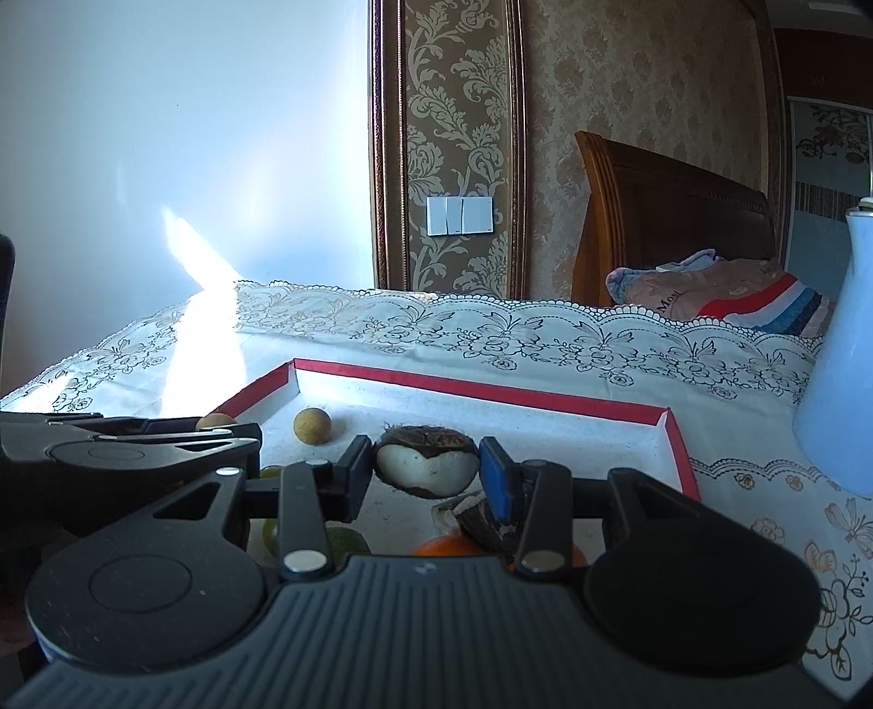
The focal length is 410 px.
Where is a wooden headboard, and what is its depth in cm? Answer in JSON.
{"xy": [656, 210], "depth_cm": 113.5}
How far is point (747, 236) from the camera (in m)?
1.53
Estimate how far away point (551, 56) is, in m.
0.92
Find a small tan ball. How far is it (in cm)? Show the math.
Pixel: (314, 422)
Endpoints: (312, 408), (312, 445)
Size in pixels = 445 − 408 = 37 px
Physical size ≈ 2.7 cm
Distance = focal length × physical size ÷ size in pixels = 410 × 2.7 ÷ 37 = 29.9 cm
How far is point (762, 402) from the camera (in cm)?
30.6
